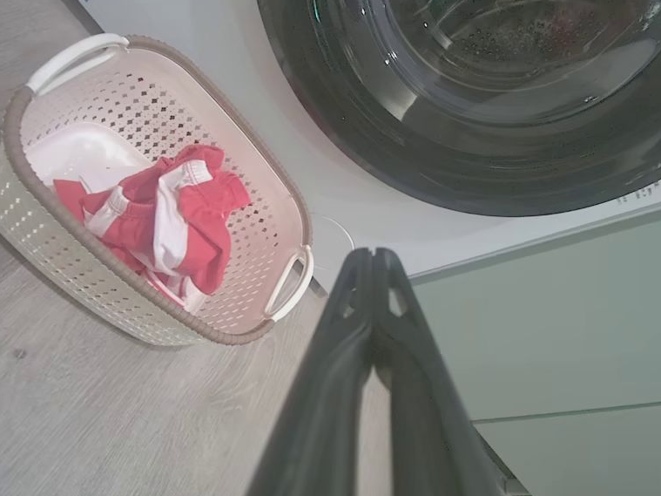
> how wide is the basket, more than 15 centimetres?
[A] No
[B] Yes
B
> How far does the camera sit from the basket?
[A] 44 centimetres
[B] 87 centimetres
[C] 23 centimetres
A
